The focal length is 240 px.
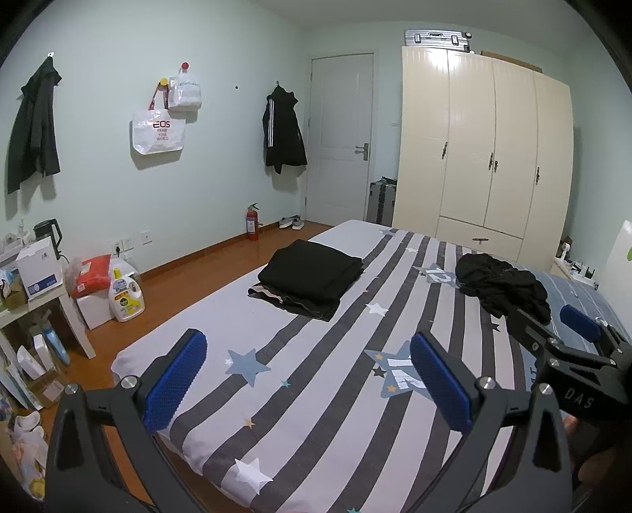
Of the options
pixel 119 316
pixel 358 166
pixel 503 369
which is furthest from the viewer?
pixel 358 166

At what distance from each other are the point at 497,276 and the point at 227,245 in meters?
2.119

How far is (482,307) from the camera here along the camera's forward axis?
25.88 inches

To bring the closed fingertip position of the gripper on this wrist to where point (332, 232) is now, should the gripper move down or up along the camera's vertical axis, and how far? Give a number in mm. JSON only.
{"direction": "up", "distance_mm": 164}

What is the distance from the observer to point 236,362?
1.508ft

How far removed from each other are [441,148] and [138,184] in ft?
7.489

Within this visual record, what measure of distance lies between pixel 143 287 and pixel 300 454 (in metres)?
1.670

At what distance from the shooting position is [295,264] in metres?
0.761

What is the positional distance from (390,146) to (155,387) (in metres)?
2.691

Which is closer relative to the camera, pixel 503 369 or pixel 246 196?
pixel 503 369

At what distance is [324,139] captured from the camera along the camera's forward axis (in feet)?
8.688

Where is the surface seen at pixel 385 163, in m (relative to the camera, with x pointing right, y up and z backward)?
(0.804, 1.003, -2.381)

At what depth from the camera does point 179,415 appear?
0.315 metres

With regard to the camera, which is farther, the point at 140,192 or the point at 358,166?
the point at 358,166

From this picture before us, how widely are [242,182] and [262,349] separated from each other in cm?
196.6

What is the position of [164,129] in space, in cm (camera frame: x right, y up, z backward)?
(-100.9, 87.9, -127.7)

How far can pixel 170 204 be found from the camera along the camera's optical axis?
157.0cm

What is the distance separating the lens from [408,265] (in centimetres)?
94.5

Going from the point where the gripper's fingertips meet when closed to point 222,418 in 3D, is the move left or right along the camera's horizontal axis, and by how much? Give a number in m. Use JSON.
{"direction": "left", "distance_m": 0.153}

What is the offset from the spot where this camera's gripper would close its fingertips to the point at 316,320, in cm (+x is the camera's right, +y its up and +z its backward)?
(1.5, -13.0, -47.6)

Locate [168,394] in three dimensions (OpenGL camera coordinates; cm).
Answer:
(-5.2, -5.0, -6.6)

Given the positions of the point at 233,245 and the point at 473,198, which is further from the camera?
the point at 233,245

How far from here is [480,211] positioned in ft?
5.201

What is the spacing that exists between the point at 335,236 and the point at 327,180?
1.768 meters

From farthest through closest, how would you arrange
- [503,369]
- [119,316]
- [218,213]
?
[218,213] → [119,316] → [503,369]

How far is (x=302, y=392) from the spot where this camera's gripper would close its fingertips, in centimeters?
35.0

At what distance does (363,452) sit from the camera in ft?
0.924
